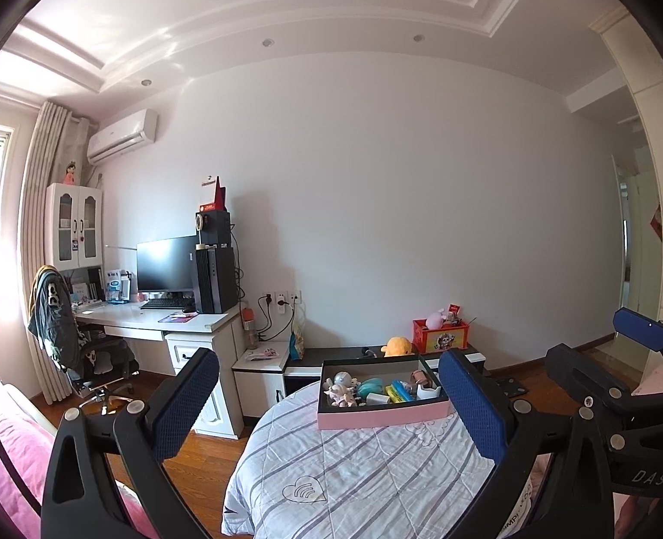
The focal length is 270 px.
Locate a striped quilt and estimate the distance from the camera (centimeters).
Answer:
(367, 472), 34.7 centimeters

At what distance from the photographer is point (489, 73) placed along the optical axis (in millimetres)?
1533

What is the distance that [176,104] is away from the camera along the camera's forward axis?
1.626 meters

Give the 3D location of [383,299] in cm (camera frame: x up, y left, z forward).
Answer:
(-19.1, -34.0, 169.6)

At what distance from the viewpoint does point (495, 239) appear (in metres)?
1.654

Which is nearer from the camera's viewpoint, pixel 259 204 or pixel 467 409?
pixel 467 409

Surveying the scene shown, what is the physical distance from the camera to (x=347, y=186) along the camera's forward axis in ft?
5.432

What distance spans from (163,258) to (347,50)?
2.060m

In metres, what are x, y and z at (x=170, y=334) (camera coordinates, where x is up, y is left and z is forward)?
(-0.340, 0.838, 1.176)

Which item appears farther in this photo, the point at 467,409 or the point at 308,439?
the point at 308,439

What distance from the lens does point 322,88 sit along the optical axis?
160.4cm

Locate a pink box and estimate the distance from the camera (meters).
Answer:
[383, 414], 0.479 meters

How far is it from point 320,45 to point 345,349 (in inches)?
87.03

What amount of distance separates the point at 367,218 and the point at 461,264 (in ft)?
2.360

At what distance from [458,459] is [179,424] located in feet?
1.584

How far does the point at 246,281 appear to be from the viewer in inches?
67.11

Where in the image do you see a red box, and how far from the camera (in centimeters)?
[441, 336], 149.0 centimeters

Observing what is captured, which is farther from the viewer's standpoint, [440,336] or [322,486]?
[440,336]

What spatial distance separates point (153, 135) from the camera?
1631mm

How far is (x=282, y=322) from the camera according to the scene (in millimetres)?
1696
